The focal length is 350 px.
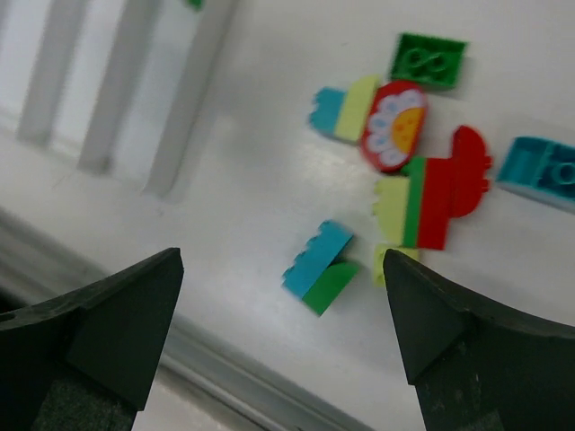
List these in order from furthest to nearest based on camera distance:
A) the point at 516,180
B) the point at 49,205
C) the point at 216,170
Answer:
the point at 49,205 > the point at 216,170 > the point at 516,180

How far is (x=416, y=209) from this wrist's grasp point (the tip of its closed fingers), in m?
0.13

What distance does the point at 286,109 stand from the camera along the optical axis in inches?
11.73

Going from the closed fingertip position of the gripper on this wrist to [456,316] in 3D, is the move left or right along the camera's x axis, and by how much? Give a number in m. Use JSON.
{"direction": "right", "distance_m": 0.043}

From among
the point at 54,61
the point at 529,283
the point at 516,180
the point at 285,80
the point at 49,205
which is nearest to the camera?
the point at 516,180

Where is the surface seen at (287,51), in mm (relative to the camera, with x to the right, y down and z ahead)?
(-7, -136, 296)

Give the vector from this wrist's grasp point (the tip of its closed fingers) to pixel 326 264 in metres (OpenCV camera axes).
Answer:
(0.029, 0.019, 0.112)

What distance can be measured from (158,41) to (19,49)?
172 mm

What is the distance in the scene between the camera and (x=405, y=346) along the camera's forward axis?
4.74 inches

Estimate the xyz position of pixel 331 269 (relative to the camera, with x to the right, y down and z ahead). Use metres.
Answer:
(0.027, 0.042, 0.260)

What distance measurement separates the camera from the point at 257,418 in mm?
325

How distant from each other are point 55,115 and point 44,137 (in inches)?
1.02

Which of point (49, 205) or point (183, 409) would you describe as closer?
point (183, 409)

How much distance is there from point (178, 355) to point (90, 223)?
0.530 ft

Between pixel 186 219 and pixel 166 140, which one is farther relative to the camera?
pixel 186 219

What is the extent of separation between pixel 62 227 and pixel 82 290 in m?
0.33

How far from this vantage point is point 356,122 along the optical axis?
0.25m

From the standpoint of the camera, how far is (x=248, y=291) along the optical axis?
1.029 feet

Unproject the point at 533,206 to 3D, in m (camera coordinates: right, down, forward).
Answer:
(0.171, -0.005, 0.250)

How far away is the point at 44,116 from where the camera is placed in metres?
0.35

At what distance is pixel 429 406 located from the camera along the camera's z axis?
9.8 centimetres

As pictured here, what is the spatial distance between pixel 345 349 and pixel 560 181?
195mm

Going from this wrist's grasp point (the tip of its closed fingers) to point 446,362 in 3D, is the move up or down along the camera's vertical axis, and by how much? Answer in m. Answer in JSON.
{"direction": "down", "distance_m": 0.018}

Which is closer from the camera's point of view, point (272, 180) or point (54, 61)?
point (272, 180)

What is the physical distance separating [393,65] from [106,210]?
0.977 ft

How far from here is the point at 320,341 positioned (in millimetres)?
297

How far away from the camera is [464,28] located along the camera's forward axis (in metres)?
0.26
